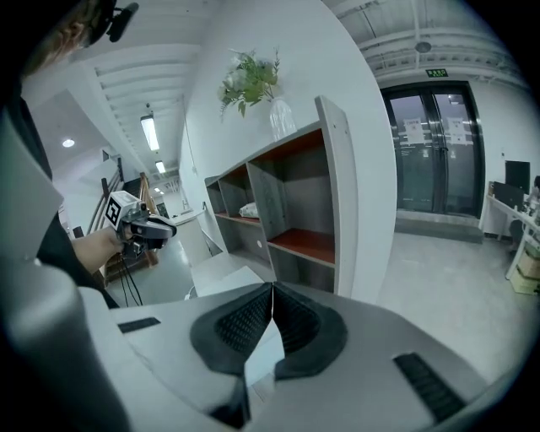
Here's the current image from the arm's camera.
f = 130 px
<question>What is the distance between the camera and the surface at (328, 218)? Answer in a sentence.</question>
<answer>It's roughly 369 millimeters from the lens.</answer>
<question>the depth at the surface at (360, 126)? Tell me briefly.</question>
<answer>215 millimeters.</answer>
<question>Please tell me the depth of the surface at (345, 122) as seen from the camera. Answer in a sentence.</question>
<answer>Its depth is about 220 millimeters.</answer>
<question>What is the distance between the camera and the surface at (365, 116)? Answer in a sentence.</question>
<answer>The depth is 195 millimeters.</answer>
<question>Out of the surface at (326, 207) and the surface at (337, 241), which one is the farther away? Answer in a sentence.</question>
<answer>The surface at (326, 207) is further away.</answer>
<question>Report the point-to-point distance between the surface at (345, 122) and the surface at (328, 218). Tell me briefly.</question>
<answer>About 259 millimeters apart.</answer>
